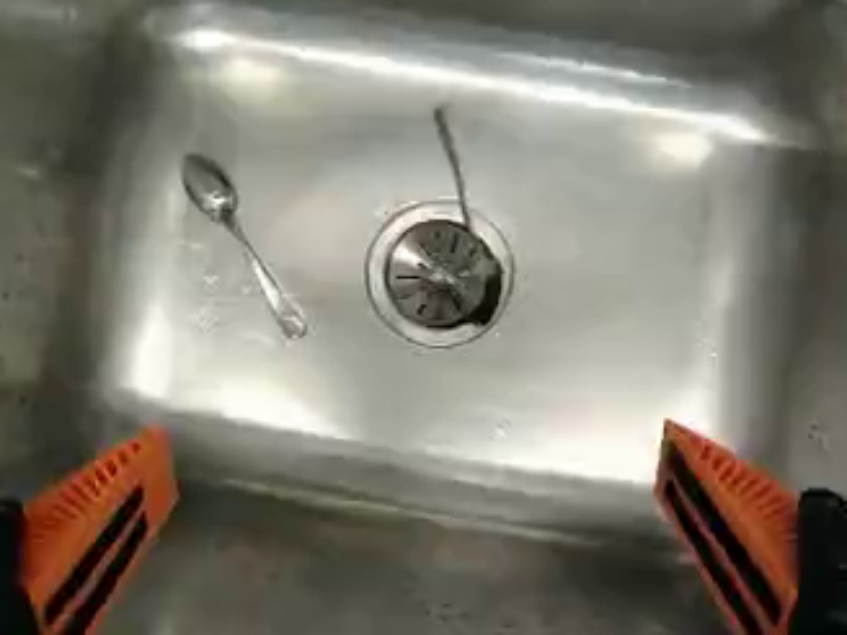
width of the drain seen at (440, 272) in scene: 4.4in.
the drain seen at (440, 272) camera range: 19.0in.
